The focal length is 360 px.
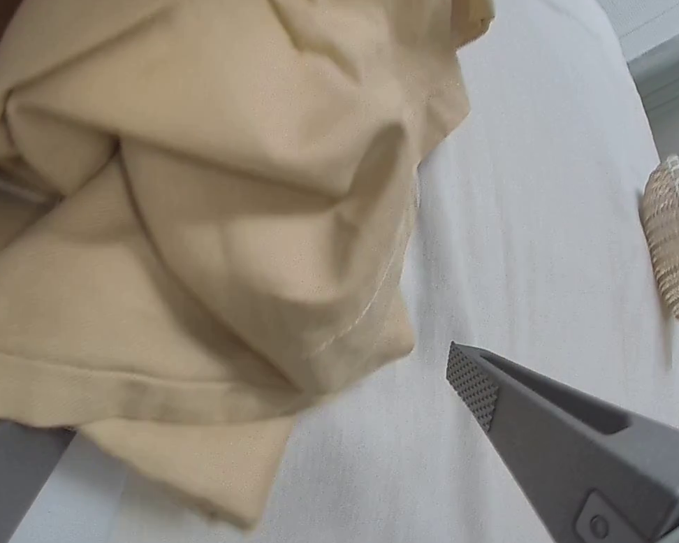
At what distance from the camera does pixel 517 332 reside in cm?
21.8

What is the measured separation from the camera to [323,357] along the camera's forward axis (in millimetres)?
91

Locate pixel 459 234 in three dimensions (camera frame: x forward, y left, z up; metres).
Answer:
(0.190, -0.063, 0.018)

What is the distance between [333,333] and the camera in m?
0.088

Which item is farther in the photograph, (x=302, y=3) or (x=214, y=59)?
(x=302, y=3)

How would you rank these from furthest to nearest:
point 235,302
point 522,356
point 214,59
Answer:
point 522,356 > point 235,302 > point 214,59

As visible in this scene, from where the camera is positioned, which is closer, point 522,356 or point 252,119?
point 252,119

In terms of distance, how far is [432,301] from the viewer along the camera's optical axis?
0.172 meters

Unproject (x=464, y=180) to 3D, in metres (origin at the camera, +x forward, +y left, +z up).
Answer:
(0.200, -0.072, 0.049)

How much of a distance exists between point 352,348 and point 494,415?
0.039 metres

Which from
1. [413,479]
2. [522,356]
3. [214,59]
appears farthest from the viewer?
[522,356]

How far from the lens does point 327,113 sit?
77 mm

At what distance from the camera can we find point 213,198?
6.8 cm

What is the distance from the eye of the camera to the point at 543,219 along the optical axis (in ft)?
0.851

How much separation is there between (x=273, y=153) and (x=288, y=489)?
11.5 cm

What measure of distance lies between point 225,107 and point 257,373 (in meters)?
0.066

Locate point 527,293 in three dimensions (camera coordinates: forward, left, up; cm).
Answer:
(23.0, -12.0, -1.8)

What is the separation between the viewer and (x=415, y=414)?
0.160 meters

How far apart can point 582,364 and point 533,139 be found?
0.186m

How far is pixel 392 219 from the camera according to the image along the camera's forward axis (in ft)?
0.291

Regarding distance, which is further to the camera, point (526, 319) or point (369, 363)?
point (526, 319)

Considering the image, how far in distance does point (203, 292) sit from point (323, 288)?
0.084ft

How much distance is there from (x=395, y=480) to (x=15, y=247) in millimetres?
159
